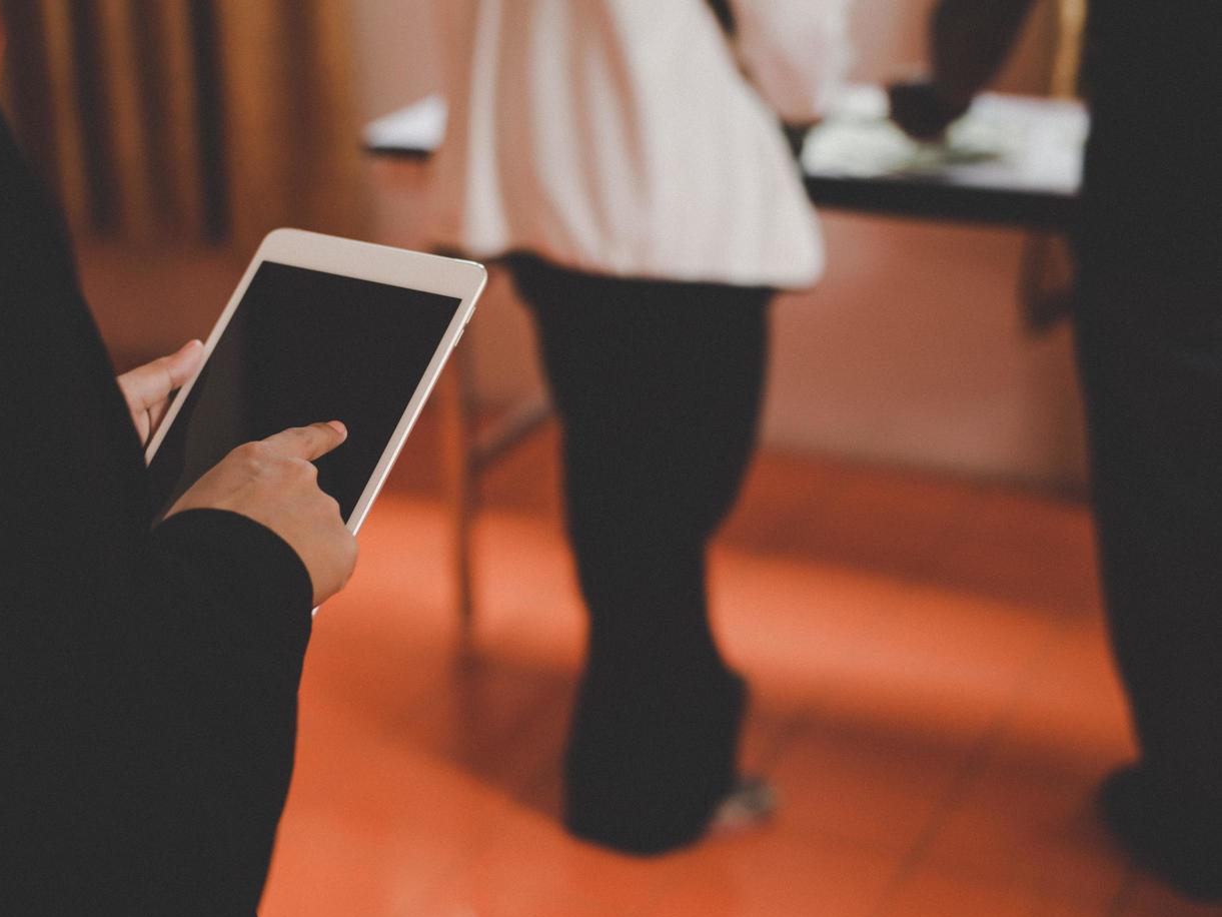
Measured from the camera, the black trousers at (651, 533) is 3.02 m away.
